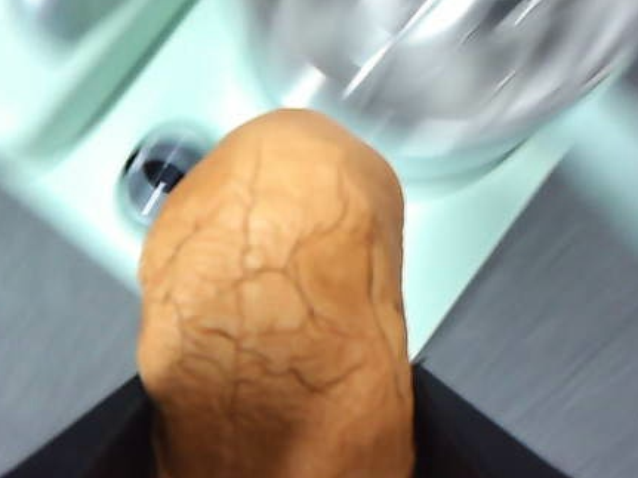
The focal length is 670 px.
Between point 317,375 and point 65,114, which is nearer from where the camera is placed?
point 317,375

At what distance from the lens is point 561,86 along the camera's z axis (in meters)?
0.228

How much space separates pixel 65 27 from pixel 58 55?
0.61 inches

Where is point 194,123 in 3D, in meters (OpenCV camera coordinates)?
(-0.058, -0.054, 0.309)

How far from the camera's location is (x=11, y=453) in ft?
1.113

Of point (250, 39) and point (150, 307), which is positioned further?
point (250, 39)

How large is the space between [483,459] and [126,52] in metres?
0.259

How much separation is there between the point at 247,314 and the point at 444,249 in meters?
0.212

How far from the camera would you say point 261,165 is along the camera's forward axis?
115 millimetres

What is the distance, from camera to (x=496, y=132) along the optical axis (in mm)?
227

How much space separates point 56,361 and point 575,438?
0.271 m

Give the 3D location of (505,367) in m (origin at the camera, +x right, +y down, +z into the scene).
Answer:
(0.097, 0.067, 0.356)

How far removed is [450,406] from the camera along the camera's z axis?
0.105 m

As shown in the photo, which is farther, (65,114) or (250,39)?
(65,114)

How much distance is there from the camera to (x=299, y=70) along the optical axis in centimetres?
22.3

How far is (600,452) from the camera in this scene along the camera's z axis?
0.352 m

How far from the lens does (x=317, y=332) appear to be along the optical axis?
108 mm

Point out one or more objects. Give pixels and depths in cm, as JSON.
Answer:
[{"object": "potato", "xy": [276, 423], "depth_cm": 10.5}]
